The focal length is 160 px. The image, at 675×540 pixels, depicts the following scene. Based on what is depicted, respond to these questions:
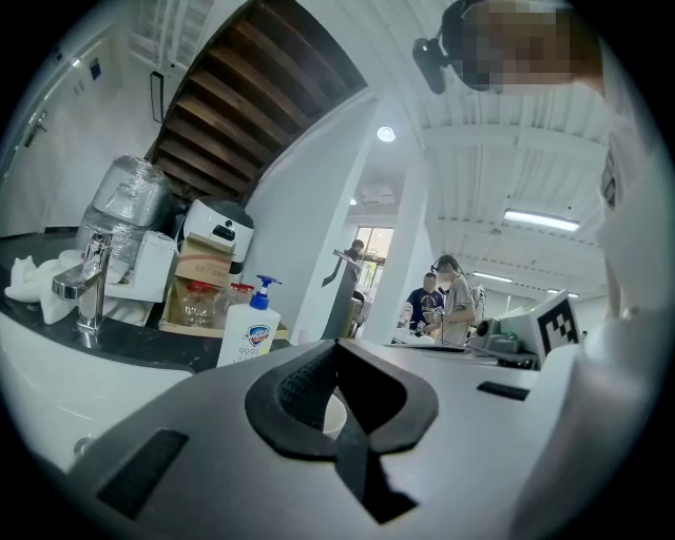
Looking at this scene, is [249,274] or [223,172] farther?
[223,172]

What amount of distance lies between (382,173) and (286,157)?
86.41 inches

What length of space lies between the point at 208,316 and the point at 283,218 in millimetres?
832

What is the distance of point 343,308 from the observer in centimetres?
143.3

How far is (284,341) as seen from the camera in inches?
17.99

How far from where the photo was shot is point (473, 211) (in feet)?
6.911

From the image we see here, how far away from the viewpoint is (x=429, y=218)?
2.822 metres

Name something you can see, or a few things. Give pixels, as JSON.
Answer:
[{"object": "cup", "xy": [333, 412]}]

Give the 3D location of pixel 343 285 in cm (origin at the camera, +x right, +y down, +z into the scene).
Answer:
(5.7, 15.7, 137.5)

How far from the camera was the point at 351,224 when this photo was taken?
538.2 centimetres

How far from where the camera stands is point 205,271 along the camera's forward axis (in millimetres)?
752

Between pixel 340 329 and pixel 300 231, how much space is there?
99.3 cm

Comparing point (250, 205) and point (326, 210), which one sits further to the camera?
point (250, 205)

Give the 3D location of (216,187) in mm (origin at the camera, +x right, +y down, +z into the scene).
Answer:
(-1493, -1000, 1582)

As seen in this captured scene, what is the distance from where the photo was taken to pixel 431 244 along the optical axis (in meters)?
3.538

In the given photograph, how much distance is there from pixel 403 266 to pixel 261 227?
52.67 inches

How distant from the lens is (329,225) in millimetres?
828

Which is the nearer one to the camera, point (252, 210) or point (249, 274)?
point (249, 274)
